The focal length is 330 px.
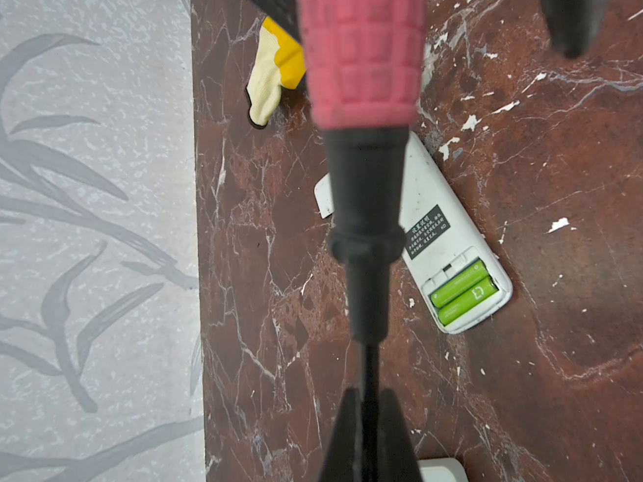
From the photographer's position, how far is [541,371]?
0.568 ft

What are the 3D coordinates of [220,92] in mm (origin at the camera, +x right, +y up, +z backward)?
(-147, 212, -520)

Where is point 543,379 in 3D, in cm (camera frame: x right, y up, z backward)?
(12.5, -7.3, -17.3)

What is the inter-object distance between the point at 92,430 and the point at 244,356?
0.763ft

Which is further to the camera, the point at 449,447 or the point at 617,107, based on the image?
the point at 449,447

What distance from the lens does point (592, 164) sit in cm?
15.1

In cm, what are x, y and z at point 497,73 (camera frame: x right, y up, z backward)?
(11.2, 10.0, -19.0)

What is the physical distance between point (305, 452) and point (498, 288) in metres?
0.264

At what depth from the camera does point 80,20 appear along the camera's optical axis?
57.0 cm

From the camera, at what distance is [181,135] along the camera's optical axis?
632 millimetres

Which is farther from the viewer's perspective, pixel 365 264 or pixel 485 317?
pixel 485 317

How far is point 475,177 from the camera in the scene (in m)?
0.202

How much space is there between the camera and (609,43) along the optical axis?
0.143 meters

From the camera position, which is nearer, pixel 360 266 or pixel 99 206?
pixel 360 266

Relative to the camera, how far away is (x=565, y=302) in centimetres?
16.3

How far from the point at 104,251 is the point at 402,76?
0.594m

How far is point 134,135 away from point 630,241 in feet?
2.158

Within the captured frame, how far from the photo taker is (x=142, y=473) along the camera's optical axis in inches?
21.02

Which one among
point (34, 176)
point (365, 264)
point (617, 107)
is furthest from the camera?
point (34, 176)

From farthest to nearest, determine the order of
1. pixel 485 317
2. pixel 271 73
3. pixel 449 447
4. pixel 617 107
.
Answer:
1. pixel 271 73
2. pixel 449 447
3. pixel 485 317
4. pixel 617 107

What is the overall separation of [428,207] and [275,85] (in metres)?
0.215

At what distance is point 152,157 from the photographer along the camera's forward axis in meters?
0.600

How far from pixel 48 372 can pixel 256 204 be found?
1.102 feet
